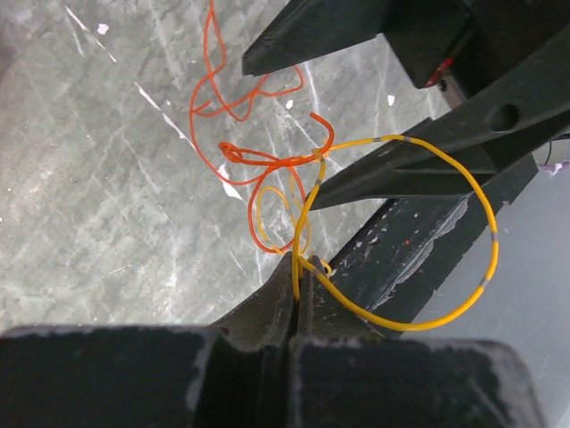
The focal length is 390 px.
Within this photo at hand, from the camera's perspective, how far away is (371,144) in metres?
0.364

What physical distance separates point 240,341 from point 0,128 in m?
0.265

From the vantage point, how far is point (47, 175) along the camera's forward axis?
0.891 ft

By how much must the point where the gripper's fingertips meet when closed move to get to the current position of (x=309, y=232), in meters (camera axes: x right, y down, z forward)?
(0.015, -0.002, 0.201)

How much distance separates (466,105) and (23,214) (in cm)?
27.8

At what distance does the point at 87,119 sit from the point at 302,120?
0.162 meters

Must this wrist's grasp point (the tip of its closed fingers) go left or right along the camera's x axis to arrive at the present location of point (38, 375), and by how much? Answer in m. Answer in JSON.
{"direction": "left", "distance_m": 0.028}

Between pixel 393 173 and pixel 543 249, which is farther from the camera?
pixel 543 249

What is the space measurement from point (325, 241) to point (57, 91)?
0.235 m

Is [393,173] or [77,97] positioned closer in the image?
[393,173]

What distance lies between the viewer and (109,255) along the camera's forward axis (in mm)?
292

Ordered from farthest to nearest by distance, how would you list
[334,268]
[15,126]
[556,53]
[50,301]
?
[334,268] > [50,301] > [15,126] > [556,53]

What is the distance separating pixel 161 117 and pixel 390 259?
25.2cm

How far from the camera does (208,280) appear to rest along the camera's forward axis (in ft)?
1.058

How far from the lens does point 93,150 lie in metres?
0.279

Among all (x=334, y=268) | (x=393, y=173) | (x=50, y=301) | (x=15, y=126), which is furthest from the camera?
(x=334, y=268)

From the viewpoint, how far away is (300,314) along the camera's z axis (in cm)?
8.9

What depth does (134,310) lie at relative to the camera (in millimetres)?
304

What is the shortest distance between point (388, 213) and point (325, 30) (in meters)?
0.240

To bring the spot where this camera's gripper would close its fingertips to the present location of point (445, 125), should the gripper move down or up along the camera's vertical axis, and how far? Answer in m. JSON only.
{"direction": "up", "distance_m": 0.048}

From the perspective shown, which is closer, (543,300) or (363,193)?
(363,193)

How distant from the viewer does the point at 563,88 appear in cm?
10.0

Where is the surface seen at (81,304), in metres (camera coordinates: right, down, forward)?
(-0.146, 0.065, 0.290)

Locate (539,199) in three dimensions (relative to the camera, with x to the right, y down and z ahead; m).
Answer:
(0.328, -0.019, 0.465)

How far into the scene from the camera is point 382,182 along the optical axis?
157 mm

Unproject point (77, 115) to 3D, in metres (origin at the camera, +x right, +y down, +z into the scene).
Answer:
(-0.139, -0.067, 0.273)

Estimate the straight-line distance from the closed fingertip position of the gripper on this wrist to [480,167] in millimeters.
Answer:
81
